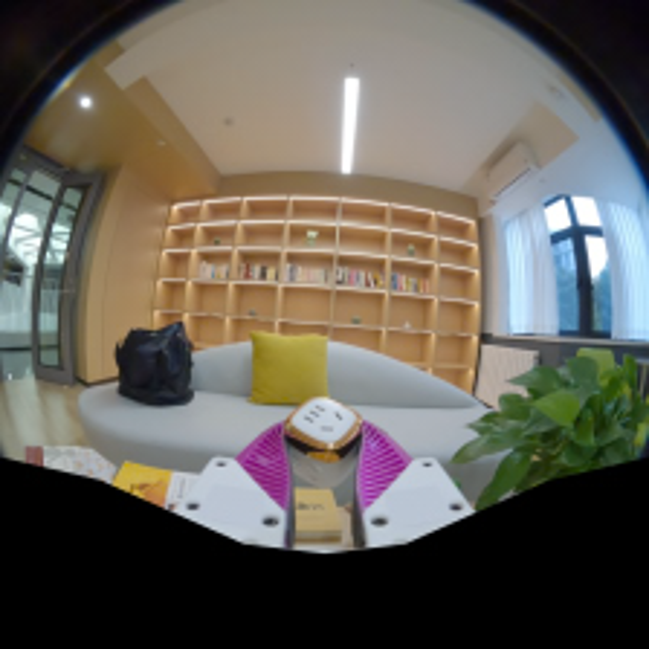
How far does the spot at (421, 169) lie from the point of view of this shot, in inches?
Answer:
87.7 in
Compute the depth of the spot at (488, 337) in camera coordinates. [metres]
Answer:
2.549 m
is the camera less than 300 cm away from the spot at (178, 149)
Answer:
Yes
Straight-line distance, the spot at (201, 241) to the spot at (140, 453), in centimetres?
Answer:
263.1 cm
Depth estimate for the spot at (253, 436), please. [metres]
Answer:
0.789 m
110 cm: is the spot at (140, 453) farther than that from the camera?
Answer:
No
